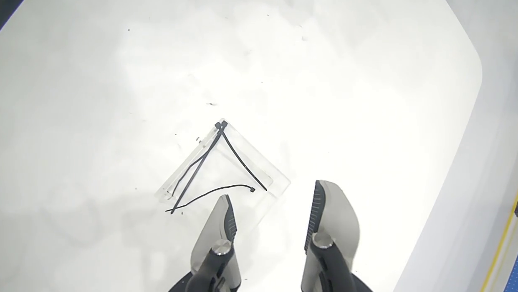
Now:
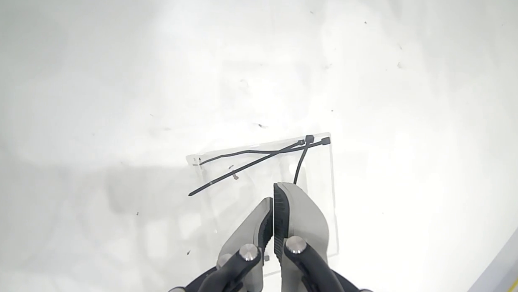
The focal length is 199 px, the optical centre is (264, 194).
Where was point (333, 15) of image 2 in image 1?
[242, 16]
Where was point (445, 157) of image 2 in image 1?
[365, 98]
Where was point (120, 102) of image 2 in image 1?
[105, 109]
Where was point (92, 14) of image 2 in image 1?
[72, 52]
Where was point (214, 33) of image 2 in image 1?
[161, 47]
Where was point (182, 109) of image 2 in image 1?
[151, 104]
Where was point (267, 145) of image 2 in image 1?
[220, 117]
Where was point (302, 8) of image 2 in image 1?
[218, 16]
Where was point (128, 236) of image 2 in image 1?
[131, 210]
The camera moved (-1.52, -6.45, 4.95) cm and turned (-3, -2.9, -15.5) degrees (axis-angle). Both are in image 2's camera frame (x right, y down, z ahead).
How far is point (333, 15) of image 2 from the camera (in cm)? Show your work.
Match in image 1: (242, 16)
Lens distortion: too large to triangulate
Depth by eye ≈ 15.3 cm
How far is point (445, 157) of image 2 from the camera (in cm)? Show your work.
Match in image 1: (365, 98)
Lens distortion: too large to triangulate
Depth by eye ≈ 21.6 cm
